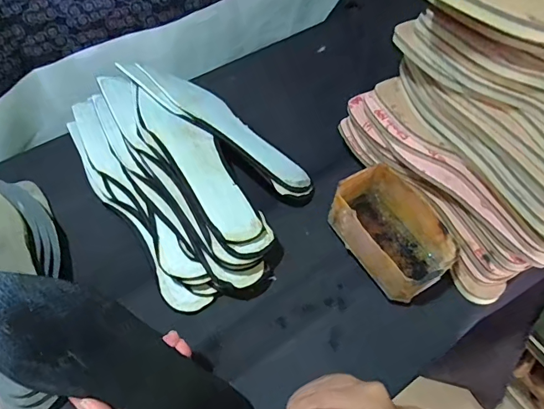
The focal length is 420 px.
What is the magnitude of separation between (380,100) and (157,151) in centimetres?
24.4

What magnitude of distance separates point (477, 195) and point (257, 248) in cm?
21.9

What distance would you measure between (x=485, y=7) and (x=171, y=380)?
35.5 centimetres

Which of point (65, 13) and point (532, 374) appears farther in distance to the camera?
point (532, 374)

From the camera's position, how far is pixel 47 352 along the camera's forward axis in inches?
11.69

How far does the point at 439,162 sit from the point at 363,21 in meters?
0.379

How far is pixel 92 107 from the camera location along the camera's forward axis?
0.495m

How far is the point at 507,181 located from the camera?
37.4cm

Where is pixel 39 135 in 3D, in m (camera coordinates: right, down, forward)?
(-0.402, -0.118, 0.721)

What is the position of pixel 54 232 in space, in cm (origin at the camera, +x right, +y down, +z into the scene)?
(-23.3, 3.0, 44.4)

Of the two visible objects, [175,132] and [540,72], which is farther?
[175,132]

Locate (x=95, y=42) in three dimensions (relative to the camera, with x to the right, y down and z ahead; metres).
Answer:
(-0.287, -0.262, 0.687)

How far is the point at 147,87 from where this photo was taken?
512mm

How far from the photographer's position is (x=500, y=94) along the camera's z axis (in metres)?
0.356

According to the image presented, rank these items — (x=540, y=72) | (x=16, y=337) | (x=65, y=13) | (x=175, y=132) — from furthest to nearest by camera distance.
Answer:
(x=65, y=13) → (x=175, y=132) → (x=540, y=72) → (x=16, y=337)

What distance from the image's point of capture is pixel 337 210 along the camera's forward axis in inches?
17.17

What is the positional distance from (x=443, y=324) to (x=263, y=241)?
0.206m

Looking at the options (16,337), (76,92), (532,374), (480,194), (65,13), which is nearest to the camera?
(16,337)

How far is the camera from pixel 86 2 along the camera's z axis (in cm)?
63.4

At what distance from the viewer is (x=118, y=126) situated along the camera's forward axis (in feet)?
1.516

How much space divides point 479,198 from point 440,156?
5.6cm

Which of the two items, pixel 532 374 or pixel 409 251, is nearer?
pixel 409 251

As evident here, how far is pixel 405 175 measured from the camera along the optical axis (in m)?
0.457
